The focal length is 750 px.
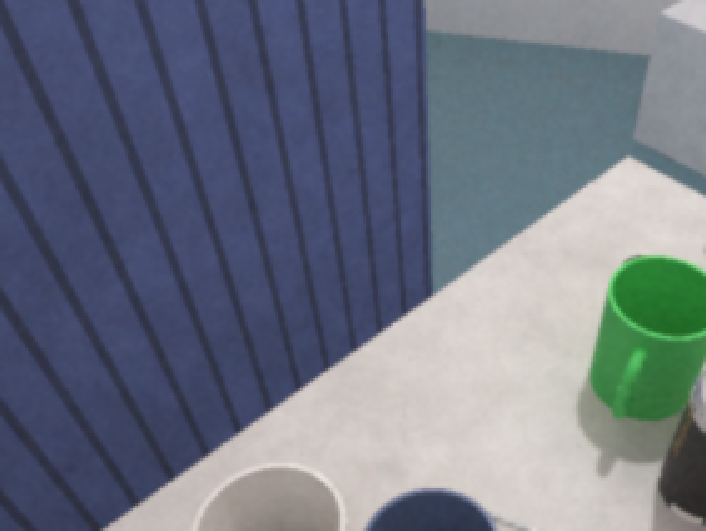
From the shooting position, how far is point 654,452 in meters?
0.56

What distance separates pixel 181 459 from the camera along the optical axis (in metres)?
1.14

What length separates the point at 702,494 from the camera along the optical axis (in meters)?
0.48

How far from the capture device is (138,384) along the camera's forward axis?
3.341 feet

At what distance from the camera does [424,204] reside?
1235mm

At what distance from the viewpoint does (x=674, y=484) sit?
50.1 centimetres

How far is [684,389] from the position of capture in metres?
0.56
